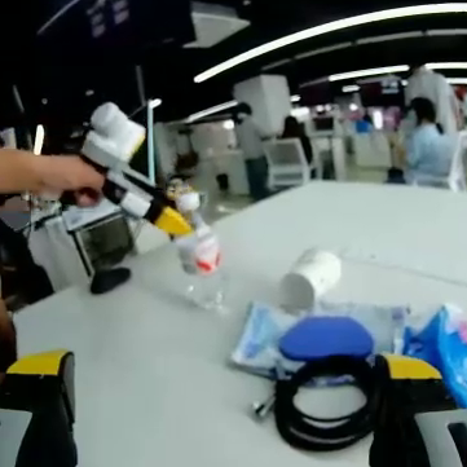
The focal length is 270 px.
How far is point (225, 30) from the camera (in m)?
2.702
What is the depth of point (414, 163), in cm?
165.8
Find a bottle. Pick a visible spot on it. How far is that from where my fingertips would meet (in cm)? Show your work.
Where the fingertips would meet: pixel (242, 347), depth ≈ 12.8 cm
Bottle: pixel (199, 251), depth ≈ 38.1 cm
Forward = object depth - fingertip depth = 38.1 - 12.8 = 25.3 cm
Right of the fingertips ≈ -3.9 cm
Down from the fingertips ≈ -3.3 cm
Straight-line distance = sqrt(forward^2 + right^2 + down^2) = sqrt(25.3^2 + (-3.9)^2 + (-3.3)^2) = 25.8 cm
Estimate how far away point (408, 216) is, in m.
0.568
